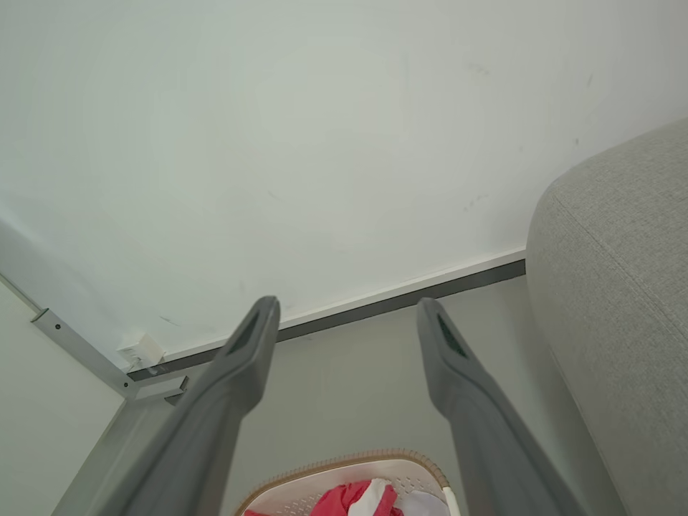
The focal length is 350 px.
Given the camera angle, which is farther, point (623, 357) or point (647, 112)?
point (647, 112)

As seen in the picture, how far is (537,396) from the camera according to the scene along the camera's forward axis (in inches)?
20.95

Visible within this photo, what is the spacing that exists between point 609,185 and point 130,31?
0.728 meters

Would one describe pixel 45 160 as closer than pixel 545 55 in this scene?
No

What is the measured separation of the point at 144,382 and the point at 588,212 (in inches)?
46.66

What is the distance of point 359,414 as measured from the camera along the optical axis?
653mm

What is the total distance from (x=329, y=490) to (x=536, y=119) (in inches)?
26.07

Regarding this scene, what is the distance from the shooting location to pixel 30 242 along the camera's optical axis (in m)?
0.857

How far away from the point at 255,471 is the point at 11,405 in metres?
0.520

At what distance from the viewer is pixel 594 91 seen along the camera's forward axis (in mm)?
559

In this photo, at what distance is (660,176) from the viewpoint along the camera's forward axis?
0.296 m

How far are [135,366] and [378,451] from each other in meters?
0.874

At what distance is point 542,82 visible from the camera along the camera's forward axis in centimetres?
56.3

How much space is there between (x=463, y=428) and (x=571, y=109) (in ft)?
2.219

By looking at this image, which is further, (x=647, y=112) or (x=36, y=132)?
(x=36, y=132)

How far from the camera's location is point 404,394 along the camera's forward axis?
0.645m

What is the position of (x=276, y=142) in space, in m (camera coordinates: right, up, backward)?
(-0.125, 0.211, -0.667)

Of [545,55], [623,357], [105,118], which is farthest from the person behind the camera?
[105,118]

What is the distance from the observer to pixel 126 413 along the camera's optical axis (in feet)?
2.919

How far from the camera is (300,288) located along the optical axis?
84.5 cm

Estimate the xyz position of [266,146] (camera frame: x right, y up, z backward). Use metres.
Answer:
(-0.145, 0.206, -0.671)

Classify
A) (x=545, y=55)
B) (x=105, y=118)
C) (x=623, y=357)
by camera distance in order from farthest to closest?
(x=105, y=118), (x=545, y=55), (x=623, y=357)

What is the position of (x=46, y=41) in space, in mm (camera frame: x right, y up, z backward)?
(-515, 376, -612)
